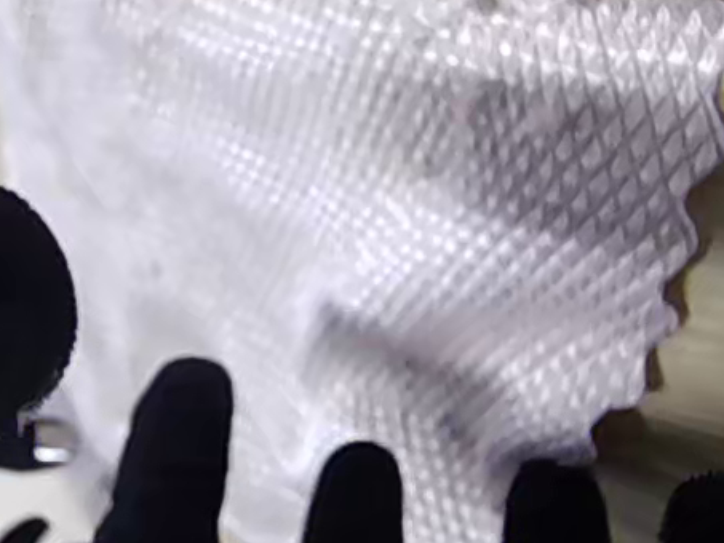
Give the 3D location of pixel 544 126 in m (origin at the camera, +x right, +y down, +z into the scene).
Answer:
(0.027, -0.022, 0.135)

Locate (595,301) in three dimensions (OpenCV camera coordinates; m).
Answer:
(0.037, 0.005, 0.145)

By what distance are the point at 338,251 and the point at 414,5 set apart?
6.2 cm

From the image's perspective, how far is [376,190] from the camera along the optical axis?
17.0 centimetres

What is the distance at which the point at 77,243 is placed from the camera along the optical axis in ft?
0.897

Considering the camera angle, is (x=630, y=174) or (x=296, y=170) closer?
(x=630, y=174)

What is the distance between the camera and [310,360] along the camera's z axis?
0.214 meters

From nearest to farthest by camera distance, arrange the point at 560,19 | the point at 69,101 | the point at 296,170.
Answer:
the point at 560,19 < the point at 296,170 < the point at 69,101

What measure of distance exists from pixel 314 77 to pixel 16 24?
0.123 m

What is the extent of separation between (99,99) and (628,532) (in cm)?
16.5

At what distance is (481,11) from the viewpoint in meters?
0.134

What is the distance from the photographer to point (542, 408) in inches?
6.51

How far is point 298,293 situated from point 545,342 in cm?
6.9

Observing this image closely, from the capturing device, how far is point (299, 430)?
228mm

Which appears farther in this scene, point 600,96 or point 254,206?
point 254,206

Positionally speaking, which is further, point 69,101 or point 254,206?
point 69,101

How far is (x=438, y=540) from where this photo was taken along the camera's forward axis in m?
0.205

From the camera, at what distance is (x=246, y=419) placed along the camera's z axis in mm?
247

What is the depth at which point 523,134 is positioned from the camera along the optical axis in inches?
5.47

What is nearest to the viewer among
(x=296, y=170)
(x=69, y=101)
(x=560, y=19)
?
(x=560, y=19)

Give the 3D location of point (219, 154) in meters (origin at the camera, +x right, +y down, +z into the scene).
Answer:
(-0.034, -0.027, 0.203)

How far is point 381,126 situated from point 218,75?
0.047 metres

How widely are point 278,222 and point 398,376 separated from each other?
44mm
